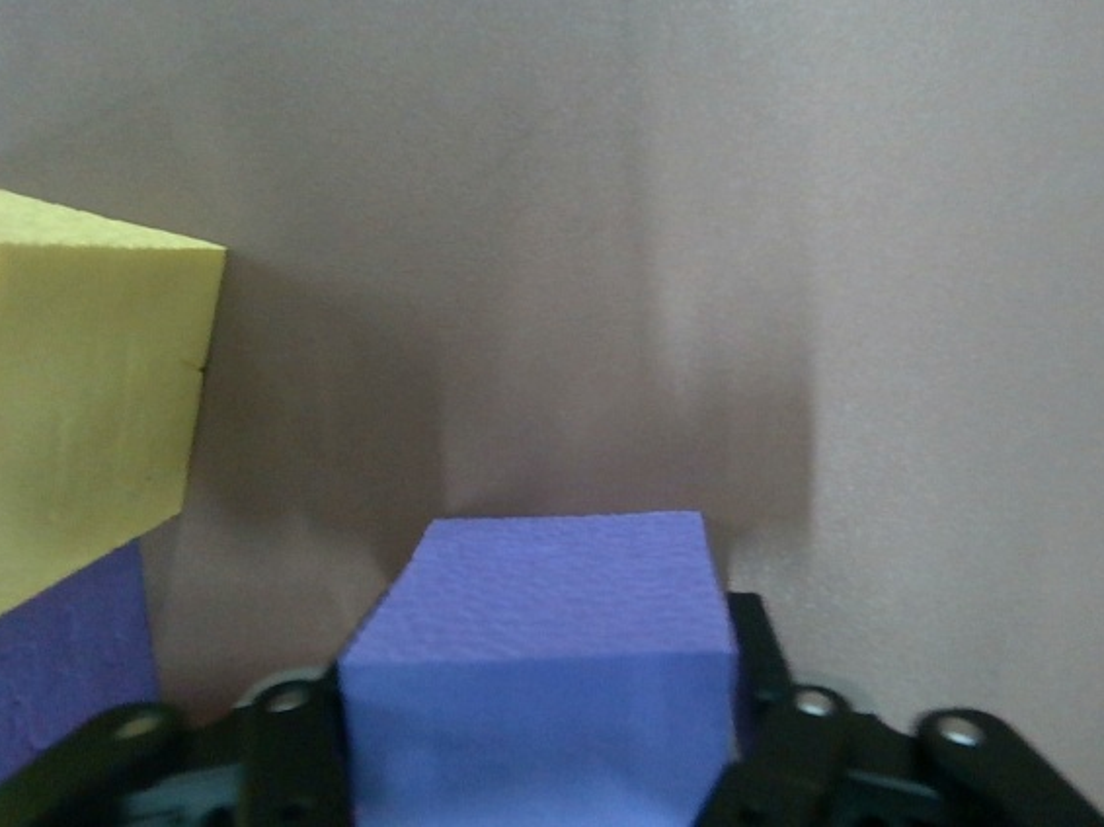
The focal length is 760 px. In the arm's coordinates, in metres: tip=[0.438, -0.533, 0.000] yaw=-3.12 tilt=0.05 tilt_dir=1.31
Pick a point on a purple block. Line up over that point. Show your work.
Purple block: pixel (73, 650)
Where the gripper would land: (571, 653)
Error right in the picture: about -0.098 m
Error up in the picture: about 0.010 m
Picture right, in the arm's axes = (cos(yaw), sin(yaw)) = (cos(-3.12), sin(-3.12)) = (-1.000, -0.022)
Picture up, in the arm's axes = (-sin(yaw), cos(yaw)) = (0.022, -1.000)
Move = error right * picture right + error up * picture up = -0.098 * (-1.000, -0.022) + 0.010 * (0.022, -1.000) = (0.098, -0.008) m
Target = tip + move = (0.438, -0.533) + (0.098, -0.008) = (0.536, -0.541) m
Distance to move = sqrt(0.098^2 + (-0.008)^2) = 0.098 m
Lined up already (within 0.02 m)? 0.098 >= 0.02, so no
